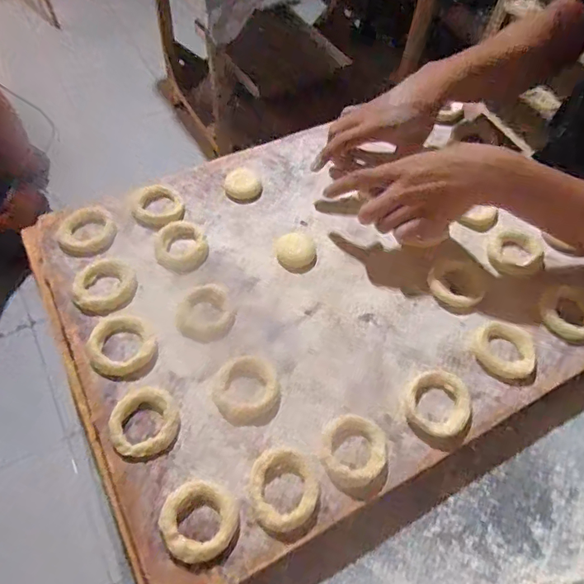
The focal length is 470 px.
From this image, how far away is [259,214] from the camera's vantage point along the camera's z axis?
542mm

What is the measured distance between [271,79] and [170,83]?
0.584 m

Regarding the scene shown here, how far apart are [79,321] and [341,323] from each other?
263 millimetres

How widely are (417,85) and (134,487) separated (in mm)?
494

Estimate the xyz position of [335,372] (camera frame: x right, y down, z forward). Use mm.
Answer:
(42, 78, 450)

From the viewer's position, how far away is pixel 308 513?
0.378 m

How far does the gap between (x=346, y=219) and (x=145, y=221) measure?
0.228 metres

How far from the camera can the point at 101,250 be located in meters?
0.505

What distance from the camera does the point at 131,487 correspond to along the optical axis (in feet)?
1.268

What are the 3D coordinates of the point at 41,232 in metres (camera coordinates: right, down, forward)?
(-0.275, -0.066, 0.511)

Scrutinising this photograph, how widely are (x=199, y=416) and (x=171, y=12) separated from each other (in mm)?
1687

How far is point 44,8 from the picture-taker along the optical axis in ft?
7.355

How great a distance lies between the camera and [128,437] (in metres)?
0.406

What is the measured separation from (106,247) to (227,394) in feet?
0.712

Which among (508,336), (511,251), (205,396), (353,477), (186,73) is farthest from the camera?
(186,73)

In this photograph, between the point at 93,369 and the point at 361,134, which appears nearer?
the point at 93,369

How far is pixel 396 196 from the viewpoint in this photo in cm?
47.3

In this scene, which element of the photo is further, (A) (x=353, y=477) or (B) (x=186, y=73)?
(B) (x=186, y=73)

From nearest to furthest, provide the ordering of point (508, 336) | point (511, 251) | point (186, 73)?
point (508, 336) < point (511, 251) < point (186, 73)

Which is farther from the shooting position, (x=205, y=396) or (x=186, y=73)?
(x=186, y=73)

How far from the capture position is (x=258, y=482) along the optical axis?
0.388 metres

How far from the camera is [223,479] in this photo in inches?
15.42

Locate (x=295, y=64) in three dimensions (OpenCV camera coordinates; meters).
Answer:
(0.013, -0.799, 1.636)
